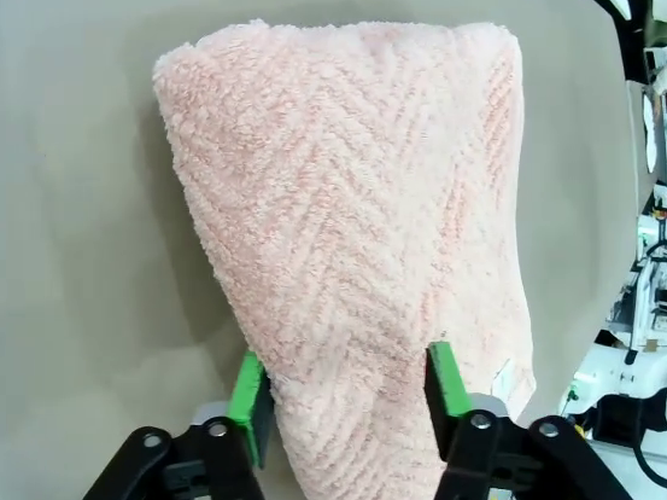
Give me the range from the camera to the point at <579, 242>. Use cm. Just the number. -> 51.6
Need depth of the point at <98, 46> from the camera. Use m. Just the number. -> 0.130
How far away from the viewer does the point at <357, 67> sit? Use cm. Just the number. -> 13.4
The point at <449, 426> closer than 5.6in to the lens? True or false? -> true
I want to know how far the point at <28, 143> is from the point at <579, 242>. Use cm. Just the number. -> 58.5
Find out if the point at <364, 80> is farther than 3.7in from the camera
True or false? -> true
